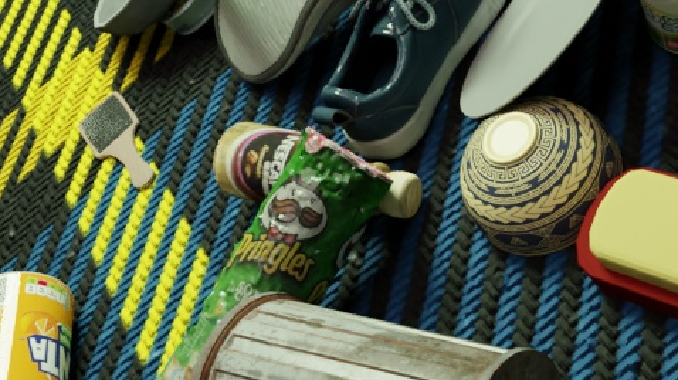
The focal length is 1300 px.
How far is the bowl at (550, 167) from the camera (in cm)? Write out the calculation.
Opposite edges: (459, 170), (622, 170)
Physical size across the view ~ 11.0 cm
Size in pixels = 622 - 459 = 163 px
Distance = focal length * physical size / size in pixels = 1300 * 11.0 / 163 = 87.7 cm
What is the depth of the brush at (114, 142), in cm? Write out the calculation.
Opposite edges: (94, 106), (151, 182)
Physical size across the view ~ 8.5 cm
Size in pixels = sqrt((151 - 94)**2 + (182 - 106)**2) = 95 px
Distance = focal length * physical size / size in pixels = 1300 * 8.5 / 95 = 116.3 cm
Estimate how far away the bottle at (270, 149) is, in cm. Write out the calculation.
Opposite edges: (213, 154), (420, 191)
Physical size across the view ~ 15.8 cm
Size in pixels = sqrt((420 - 213)**2 + (191 - 154)**2) = 210 px
Distance = focal length * physical size / size in pixels = 1300 * 15.8 / 210 = 97.8 cm
